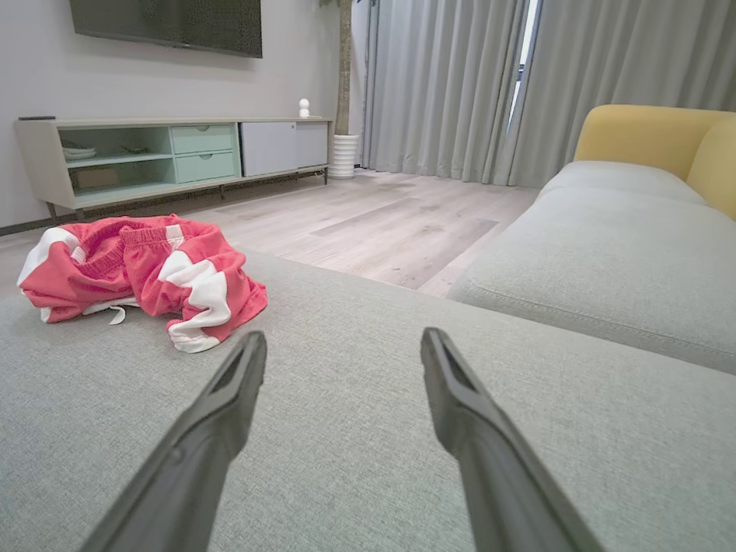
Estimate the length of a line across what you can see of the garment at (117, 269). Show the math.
Real size ≈ 24.4 cm
Edge pixels: (30, 251), (267, 301)
Apparent size = sqrt((267 - 30)^2 + (301 - 251)^2) = 242 px
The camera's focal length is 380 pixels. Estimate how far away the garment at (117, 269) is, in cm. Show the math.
Distance = focal length * real size / apparent size = 380 * 24.4 / 242 = 38.3 cm
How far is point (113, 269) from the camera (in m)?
0.39
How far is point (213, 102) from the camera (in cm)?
248.3
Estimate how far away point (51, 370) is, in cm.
31.5
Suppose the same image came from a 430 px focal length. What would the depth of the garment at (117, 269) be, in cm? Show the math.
Distance = focal length * real size / apparent size = 430 * 24.4 / 242 = 43.4 cm
